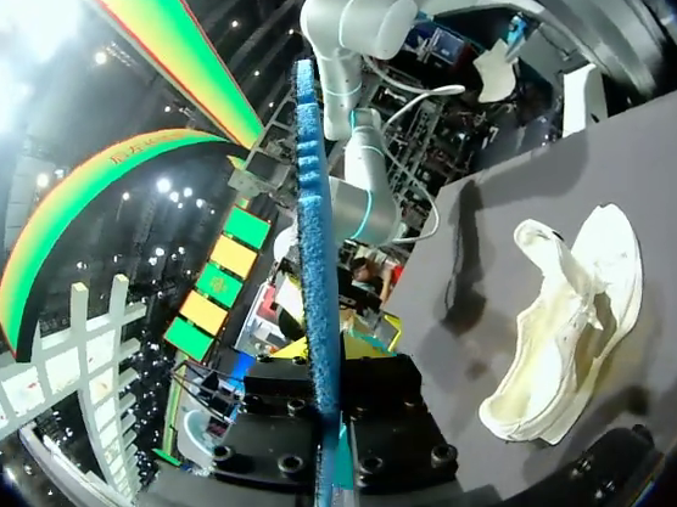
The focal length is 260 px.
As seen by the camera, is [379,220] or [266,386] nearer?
[266,386]

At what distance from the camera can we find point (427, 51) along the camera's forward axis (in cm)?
375.8

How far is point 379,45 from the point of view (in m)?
0.315

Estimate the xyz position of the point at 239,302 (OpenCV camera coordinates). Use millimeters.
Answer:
(-2783, 1388, 6797)

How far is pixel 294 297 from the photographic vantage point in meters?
0.300

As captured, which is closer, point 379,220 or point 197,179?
point 379,220

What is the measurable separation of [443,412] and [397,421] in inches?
17.35

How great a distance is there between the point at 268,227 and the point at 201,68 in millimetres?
4433

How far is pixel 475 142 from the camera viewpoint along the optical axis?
2.552 metres

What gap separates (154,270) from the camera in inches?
206.12

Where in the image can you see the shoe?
(572, 311)

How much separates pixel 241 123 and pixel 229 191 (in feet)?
7.568

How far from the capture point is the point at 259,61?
448.5 cm

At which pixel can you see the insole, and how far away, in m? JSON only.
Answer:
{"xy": [318, 240], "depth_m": 0.058}

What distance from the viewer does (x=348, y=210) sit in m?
0.411

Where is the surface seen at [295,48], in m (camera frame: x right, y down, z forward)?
(-1.154, -5.222, 4.975)

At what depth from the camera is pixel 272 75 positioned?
16.689 ft

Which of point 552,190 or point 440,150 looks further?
point 440,150

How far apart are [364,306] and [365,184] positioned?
22.3 centimetres
